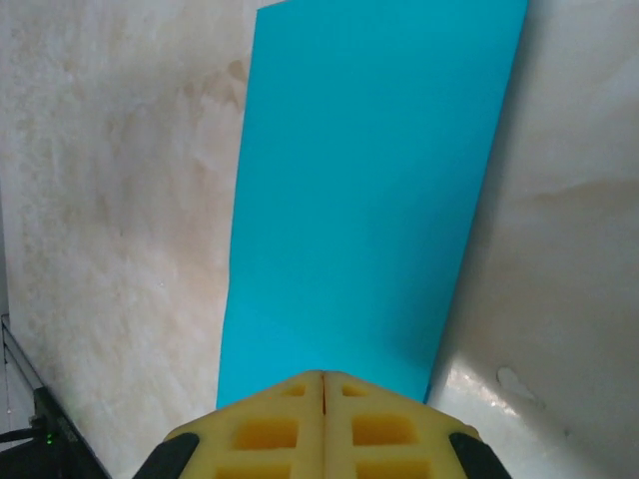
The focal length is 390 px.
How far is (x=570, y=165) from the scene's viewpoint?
0.08 m

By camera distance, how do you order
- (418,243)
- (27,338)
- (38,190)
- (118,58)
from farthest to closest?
(27,338), (38,190), (118,58), (418,243)

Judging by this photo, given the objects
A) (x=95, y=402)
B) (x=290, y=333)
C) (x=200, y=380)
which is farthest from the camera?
(x=95, y=402)

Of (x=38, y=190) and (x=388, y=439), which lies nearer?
(x=388, y=439)

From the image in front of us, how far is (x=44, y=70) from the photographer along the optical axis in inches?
12.93

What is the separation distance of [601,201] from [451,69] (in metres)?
0.05

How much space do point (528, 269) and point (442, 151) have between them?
0.117ft

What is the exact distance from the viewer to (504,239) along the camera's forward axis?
93 mm

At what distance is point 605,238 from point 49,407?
485 millimetres

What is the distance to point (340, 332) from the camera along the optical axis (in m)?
0.13

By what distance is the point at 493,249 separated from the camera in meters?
0.10

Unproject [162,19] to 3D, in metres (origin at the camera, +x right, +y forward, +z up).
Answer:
(-0.077, 0.191, 0.110)

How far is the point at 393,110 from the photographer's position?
109mm

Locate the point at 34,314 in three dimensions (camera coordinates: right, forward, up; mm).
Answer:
(-318, 433, -79)

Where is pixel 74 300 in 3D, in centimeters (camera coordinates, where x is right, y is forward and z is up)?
(-20.5, 32.5, -4.8)

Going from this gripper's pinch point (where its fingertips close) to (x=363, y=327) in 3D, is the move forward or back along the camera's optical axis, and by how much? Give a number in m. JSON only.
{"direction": "forward", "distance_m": 0.029}

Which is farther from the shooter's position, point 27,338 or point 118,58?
point 27,338

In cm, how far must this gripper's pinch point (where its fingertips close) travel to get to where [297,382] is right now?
1.3

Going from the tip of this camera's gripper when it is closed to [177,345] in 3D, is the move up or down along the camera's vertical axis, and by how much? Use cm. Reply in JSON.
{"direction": "down", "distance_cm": 1.9}

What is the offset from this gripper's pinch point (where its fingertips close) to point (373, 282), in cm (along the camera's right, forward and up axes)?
(1.6, 2.5, 2.4)

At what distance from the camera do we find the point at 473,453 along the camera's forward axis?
0.06 meters

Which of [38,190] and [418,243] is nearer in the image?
[418,243]

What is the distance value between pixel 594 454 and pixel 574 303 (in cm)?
3.3

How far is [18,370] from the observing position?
0.51 m

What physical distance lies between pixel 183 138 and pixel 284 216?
7.9 cm

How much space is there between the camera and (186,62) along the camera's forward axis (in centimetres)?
17.9

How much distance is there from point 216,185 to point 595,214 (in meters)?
0.14
